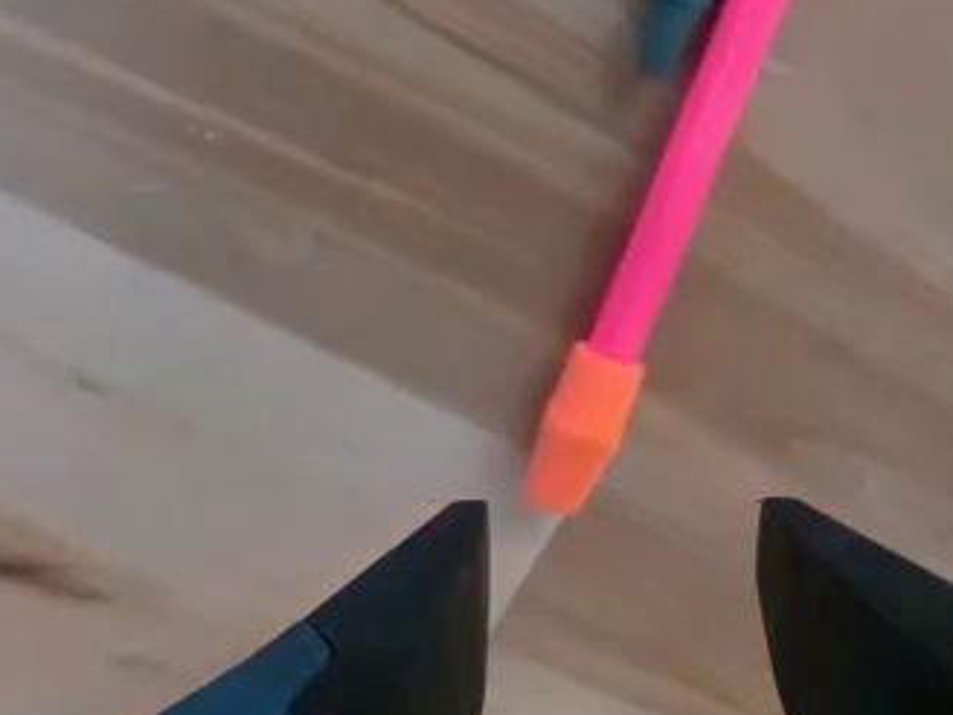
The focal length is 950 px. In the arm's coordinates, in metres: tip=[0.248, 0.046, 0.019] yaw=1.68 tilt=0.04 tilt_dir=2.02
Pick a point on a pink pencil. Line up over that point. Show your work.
Pink pencil: at (597, 390)
Where the gripper would land: (615, 447)
Error right in the image ≈ -0.003 m
Error up in the image ≈ 0.008 m
Image right, in the arm's axes = (cos(yaw), sin(yaw)) = (cos(1.68), sin(1.68)) = (-0.109, 0.994)
Image up, in the arm's axes = (-sin(yaw), cos(yaw)) = (-0.994, -0.109)
Move = error right * image right + error up * image up = -0.003 * (-0.109, 0.994) + 0.008 * (-0.994, -0.109) = (-0.008, -0.004) m
Goal = tip + move = (0.248, 0.046) + (-0.008, -0.004) = (0.240, 0.042) m
Length of the move = sqrt((-0.008)^2 + (-0.004)^2) = 0.009 m
Lined up before the move (within 0.02 m)? 0.009 < 0.02, so yes
